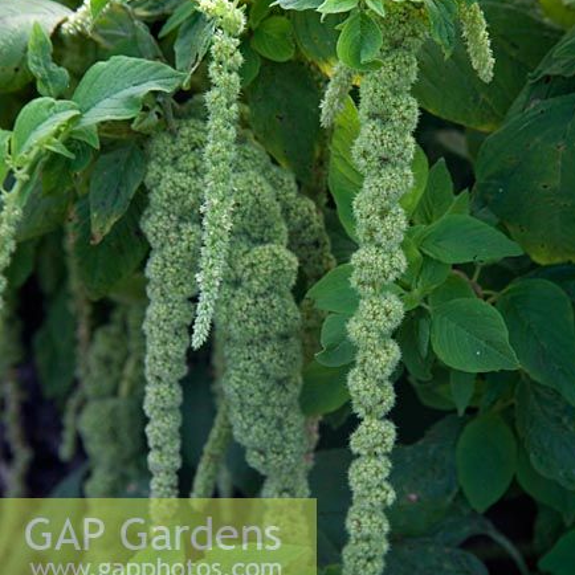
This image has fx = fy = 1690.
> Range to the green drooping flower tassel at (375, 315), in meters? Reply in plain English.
1.06 metres or so.
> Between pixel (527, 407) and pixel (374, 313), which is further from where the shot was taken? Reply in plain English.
Pixel (527, 407) is more distant.
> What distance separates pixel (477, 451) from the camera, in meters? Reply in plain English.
Roughly 1.27 metres.
